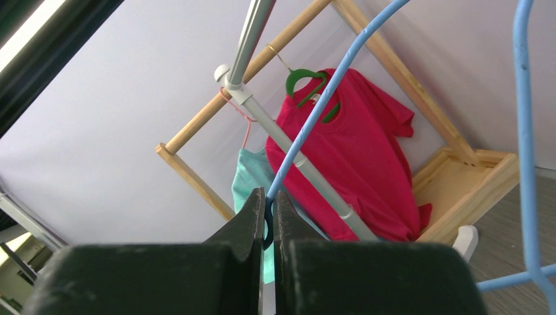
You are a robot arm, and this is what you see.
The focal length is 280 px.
Estimate the distance from the camera to the spot at <164, 136>. (in cm) approximately 77.9 centimeters
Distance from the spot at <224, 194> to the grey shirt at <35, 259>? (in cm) not found
Locate a red shirt with one point. <347, 145>
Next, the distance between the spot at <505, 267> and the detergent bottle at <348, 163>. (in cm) not found
